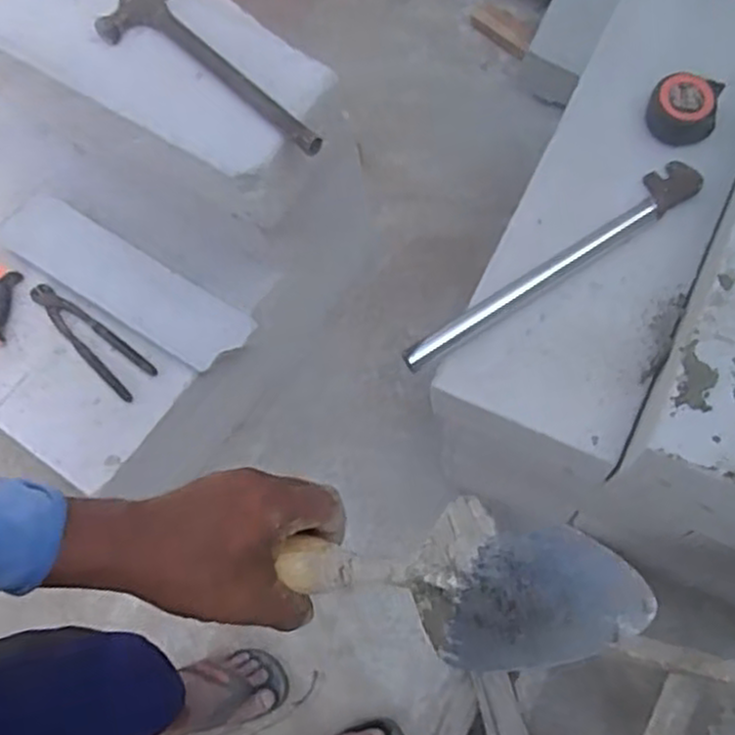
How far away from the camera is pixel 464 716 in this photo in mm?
1057

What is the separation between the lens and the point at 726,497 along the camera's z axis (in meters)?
0.634

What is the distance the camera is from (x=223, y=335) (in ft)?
3.463

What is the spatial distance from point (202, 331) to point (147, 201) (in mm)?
228

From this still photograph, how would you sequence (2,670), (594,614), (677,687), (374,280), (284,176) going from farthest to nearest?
1. (374,280)
2. (284,176)
3. (677,687)
4. (2,670)
5. (594,614)

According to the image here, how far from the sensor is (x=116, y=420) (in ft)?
3.474

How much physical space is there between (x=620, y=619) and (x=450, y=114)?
4.121 ft

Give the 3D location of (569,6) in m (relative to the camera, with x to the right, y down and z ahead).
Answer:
(0.354, -0.628, 1.360)

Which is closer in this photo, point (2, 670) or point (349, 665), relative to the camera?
point (2, 670)

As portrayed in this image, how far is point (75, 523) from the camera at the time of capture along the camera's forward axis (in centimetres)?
38.7

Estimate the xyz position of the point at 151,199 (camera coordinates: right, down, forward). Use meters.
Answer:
(-0.307, -0.238, 1.146)

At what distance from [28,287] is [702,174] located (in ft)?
2.916

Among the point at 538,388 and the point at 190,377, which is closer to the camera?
the point at 538,388

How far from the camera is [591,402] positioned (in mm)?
740

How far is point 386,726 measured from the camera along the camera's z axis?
103.9cm

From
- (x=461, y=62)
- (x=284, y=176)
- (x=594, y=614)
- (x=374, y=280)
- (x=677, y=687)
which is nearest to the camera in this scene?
(x=594, y=614)

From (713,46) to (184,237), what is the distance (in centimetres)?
72.5

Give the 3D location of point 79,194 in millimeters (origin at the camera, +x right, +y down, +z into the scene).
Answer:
(-421, -252, 1185)

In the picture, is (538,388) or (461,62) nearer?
(538,388)

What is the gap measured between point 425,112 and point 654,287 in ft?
2.698

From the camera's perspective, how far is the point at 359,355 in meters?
1.298

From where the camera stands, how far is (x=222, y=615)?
0.395m

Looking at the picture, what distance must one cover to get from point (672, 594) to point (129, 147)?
0.922m
